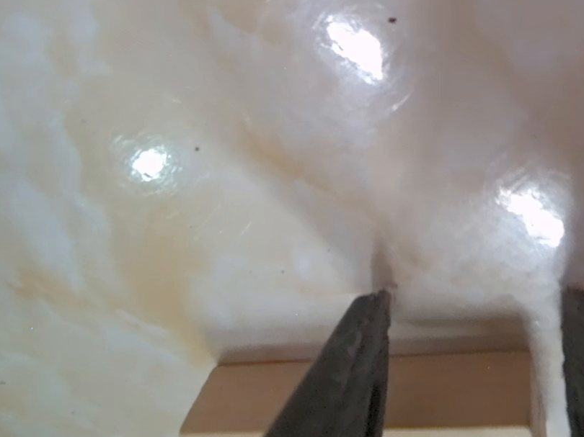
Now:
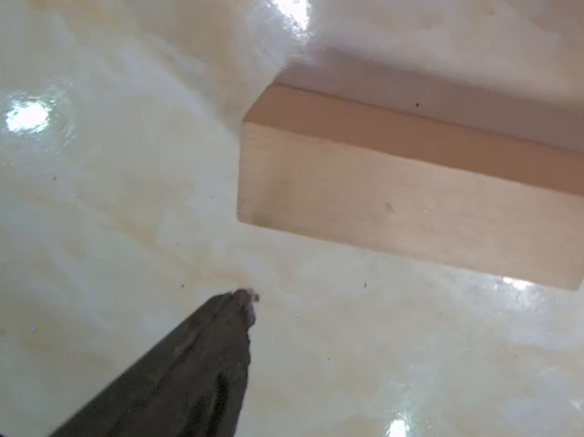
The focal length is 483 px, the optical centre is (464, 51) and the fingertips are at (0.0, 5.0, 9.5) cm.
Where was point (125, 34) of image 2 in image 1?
[97, 310]
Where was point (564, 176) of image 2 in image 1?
[492, 401]
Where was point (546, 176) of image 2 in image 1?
[476, 408]
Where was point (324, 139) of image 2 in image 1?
[260, 431]
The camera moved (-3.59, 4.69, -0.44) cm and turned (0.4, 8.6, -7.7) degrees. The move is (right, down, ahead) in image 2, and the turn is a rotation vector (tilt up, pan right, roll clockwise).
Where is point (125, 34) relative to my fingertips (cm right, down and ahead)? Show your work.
Same point in image 1: (97, 310)
Lens distortion: small
Without the rotation = (97, 310) rotated by (-0.4, -8.6, 7.7) degrees = (-74, 289)
Shift in y = 289 - 34 = 255 px
Pixels from centre = 289 - 51 = 238 px
Depth = (focal length * move down - pixels from centre * move ahead) / shift = (483 * 4.69 - 238 * (-0.44)) / 255 = (2265.27 - (-104.72)) / 255 = 2369.99 / 255 = 9.3 cm
Right of the camera = (x - centre x) * depth / focal length = (125 - 464) * 9.3 / 483 = -6.5 cm
Down from the camera = (y - centre y) * depth / focal length = (34 - 51) * 9.3 / 483 = -0.3 cm
From the fingertips = (right, down, depth) - fingertips = (-6.5, -0.3, 9.3) - (0.0, 5.0, 9.5) = (-6.5, -5.3, -0.2) cm
Between the fingers? no
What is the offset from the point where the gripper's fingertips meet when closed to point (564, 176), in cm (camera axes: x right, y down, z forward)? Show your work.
Same point in image 1: (492, 401)
Lens distortion: small
Without the rotation = (492, 401) rotated by (-0.4, -8.6, 7.7) degrees = (371, 405)
Shift in y = 405 - 176 = 229 px
Pixels from centre = 405 - 51 = 354 px
Depth = (focal length * move down - pixels from centre * move ahead) / shift = (483 * 4.69 - 354 * (-0.44)) / 229 = (2265.27 - (-155.76)) / 229 = 2421.03 / 229 = 10.6 cm
Right of the camera = (x - centre x) * depth / focal length = (564 - 464) * 10.6 / 483 = 2.2 cm
Down from the camera = (y - centre y) * depth / focal length = (176 - 51) * 10.6 / 483 = 2.7 cm
From the fingertips = (right, down, depth) - fingertips = (2.2, 2.7, 10.6) - (0.0, 5.0, 9.5) = (2.2, -2.3, 1.1) cm
Between the fingers? no
